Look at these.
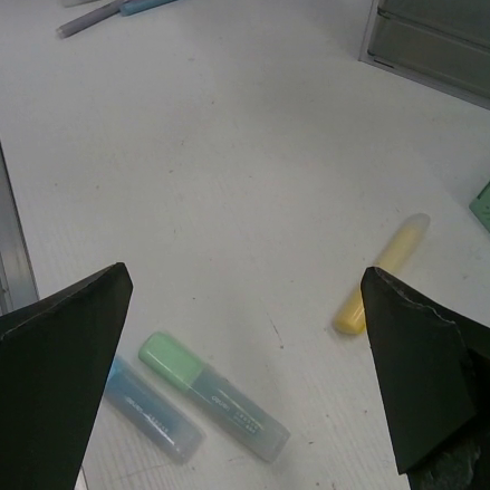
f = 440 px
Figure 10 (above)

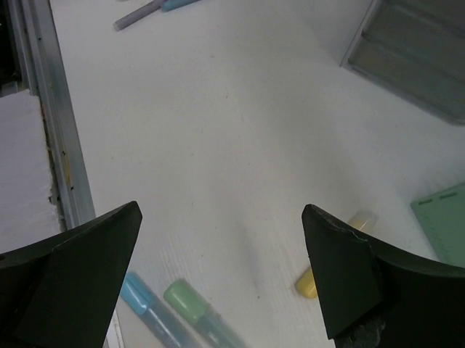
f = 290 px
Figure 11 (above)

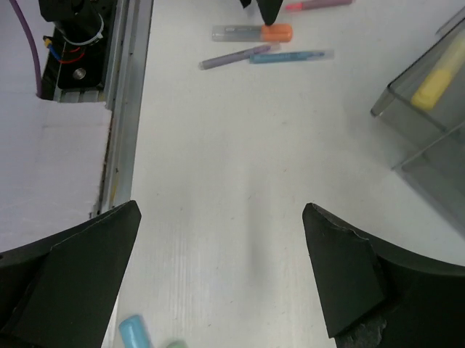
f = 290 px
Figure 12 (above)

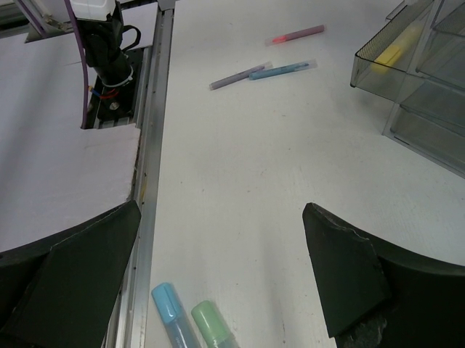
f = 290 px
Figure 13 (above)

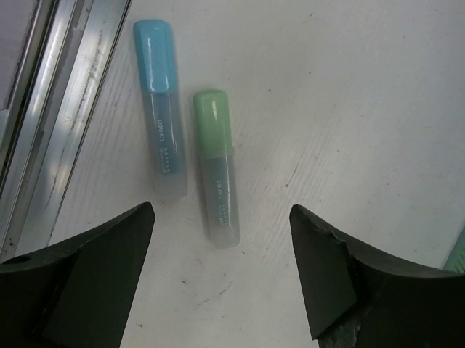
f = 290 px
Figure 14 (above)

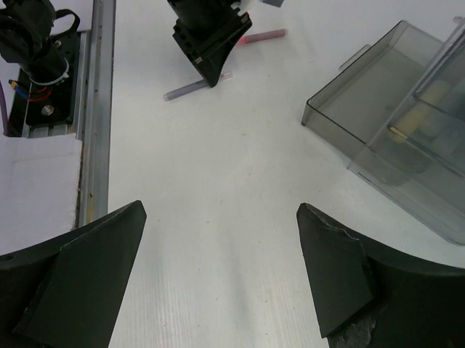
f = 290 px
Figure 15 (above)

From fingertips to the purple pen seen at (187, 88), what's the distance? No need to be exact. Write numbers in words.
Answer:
thirty-six centimetres
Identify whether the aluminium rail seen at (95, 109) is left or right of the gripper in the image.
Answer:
left
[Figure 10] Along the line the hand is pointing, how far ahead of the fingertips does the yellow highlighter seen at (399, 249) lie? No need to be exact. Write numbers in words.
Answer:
thirteen centimetres
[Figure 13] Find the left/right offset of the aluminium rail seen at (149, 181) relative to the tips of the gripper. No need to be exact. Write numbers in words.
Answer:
left twelve centimetres
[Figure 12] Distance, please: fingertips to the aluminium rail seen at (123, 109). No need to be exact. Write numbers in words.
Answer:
thirty-three centimetres
